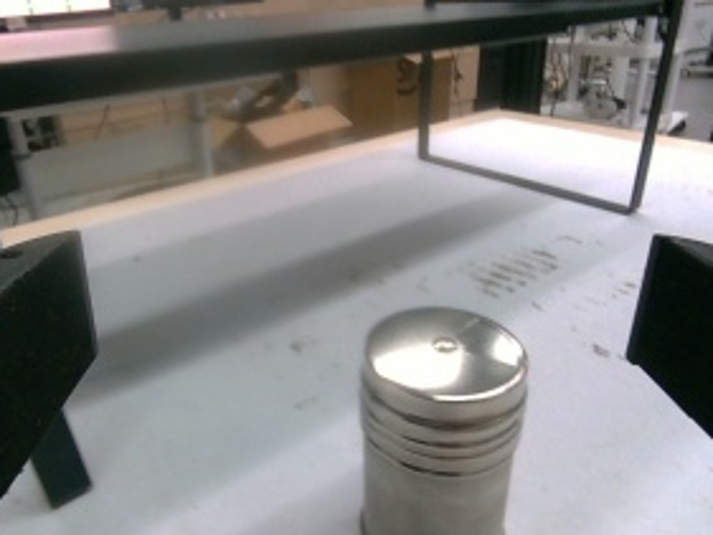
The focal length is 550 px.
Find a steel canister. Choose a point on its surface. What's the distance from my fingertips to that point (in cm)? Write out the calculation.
Where the fingertips would meet: pixel (352, 268), depth ≈ 11.4 cm
Steel canister: pixel (445, 422), depth ≈ 12.5 cm
Forward = object depth - fingertip depth = 12.5 - 11.4 = 1.1 cm
Right of the fingertips ≈ 2.2 cm
Down from the fingertips ≈ 3.6 cm
Total distance = √(forward² + right² + down²) = √(1.1² + 2.2² + 3.6²) = 4.4 cm
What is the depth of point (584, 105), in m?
2.719
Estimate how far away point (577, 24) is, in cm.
29.9
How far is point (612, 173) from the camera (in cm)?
49.1
